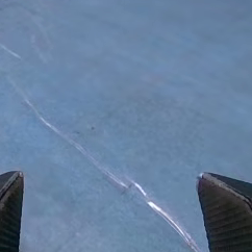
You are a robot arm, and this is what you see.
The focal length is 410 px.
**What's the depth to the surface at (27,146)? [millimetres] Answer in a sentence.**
The camera is separated from the surface at (27,146) by 199 millimetres.

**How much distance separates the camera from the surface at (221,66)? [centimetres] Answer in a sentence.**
The surface at (221,66) sits 24.6 centimetres from the camera.

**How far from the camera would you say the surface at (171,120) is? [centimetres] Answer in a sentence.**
From where the picture was taken, the surface at (171,120) is about 21.3 centimetres away.

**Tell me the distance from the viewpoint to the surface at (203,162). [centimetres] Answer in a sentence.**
The distance from the camera to the surface at (203,162) is 19.3 centimetres.

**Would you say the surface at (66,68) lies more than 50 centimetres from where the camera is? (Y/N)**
N.

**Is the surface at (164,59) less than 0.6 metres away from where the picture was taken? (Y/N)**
Y.

